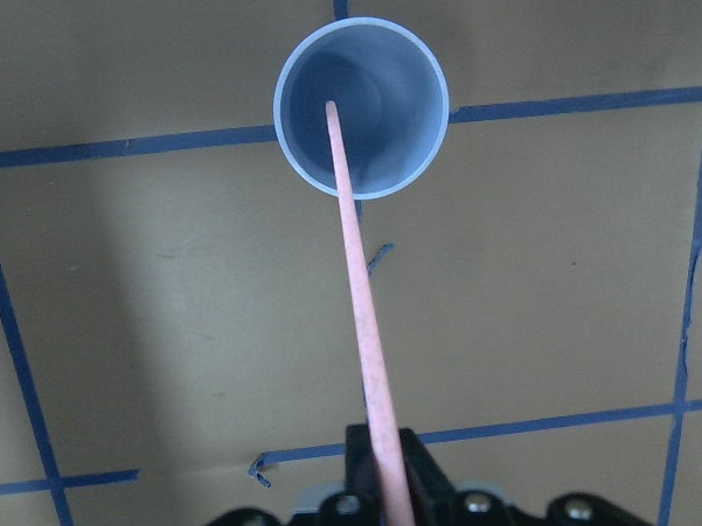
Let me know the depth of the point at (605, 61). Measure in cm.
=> 34.9 cm.
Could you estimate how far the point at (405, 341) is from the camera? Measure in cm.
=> 39.4 cm.
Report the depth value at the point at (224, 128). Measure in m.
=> 0.340 m.
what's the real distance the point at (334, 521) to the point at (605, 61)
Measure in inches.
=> 13.6 in.
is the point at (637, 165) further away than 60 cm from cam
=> Nope.
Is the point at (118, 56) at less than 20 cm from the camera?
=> Nope.
